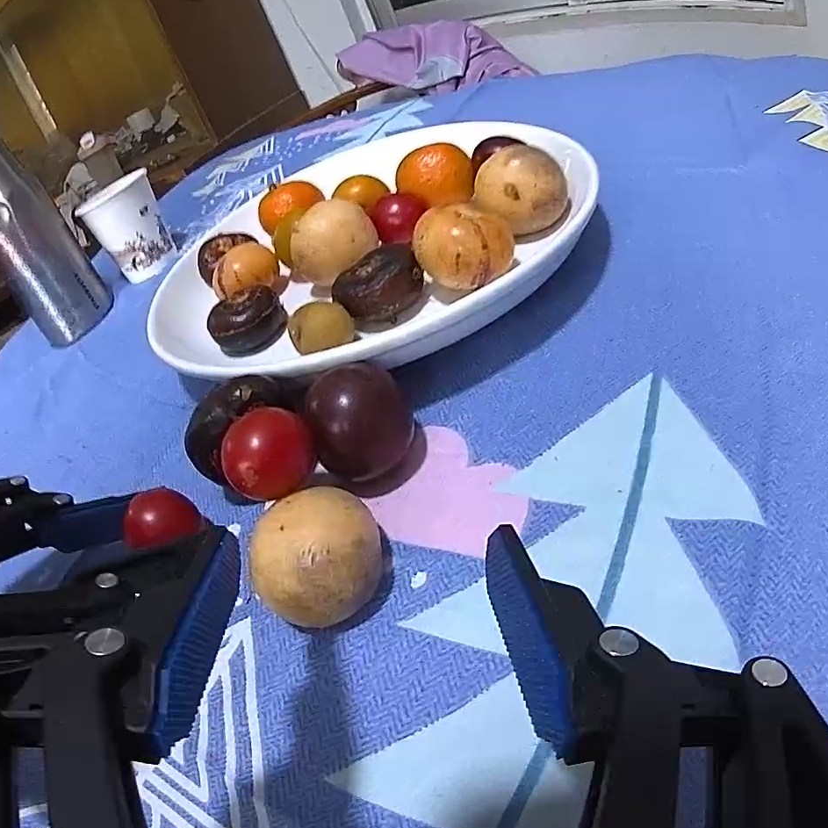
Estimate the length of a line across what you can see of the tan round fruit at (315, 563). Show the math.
True span ≈ 4.2 cm
Edge pixels: (304, 490), (325, 626)
Span in the image = √((325 − 304)² + (626 − 490)²) = 138 px
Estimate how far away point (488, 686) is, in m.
0.13
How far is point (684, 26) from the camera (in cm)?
87.2
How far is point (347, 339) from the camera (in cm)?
22.6
